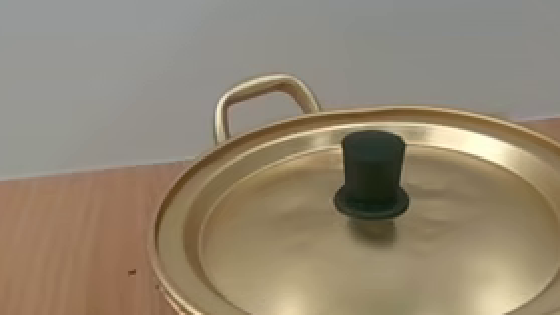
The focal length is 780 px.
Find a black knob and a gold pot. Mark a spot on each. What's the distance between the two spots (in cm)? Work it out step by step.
Black knob: at (370, 195), depth: about 27.6 cm
Gold pot: at (400, 261), depth: about 25.8 cm
Difference across the image: about 2.3 cm
Depth difference = 27.6 - 25.8 = 1.8 cm
Straight-line distance = sqrt(difference across the image^2 + depth difference^2) = sqrt(2.3^2 + 1.8^2) = 2.9 cm
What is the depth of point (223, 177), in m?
0.32
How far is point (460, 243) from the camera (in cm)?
26.6
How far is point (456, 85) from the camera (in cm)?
48.7
